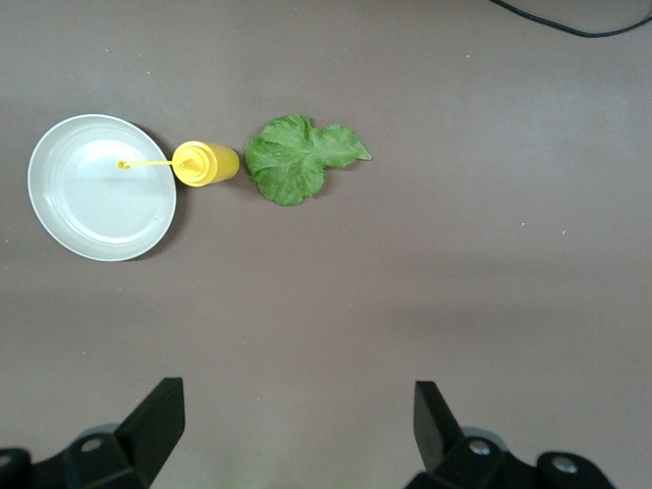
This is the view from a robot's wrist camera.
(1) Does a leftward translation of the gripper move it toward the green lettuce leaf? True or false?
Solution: True.
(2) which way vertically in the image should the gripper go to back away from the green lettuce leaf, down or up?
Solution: Down.
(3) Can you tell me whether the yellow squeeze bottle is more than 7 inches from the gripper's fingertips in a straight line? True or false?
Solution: True.
